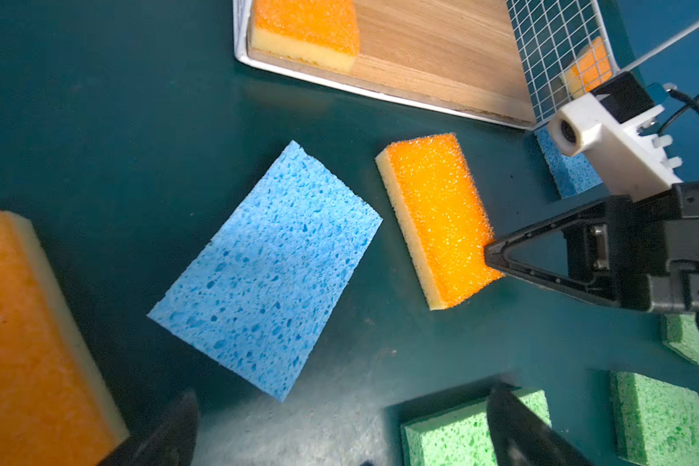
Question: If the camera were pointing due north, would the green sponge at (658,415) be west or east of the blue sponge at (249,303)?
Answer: East

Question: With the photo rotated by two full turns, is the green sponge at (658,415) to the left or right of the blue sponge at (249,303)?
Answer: Right

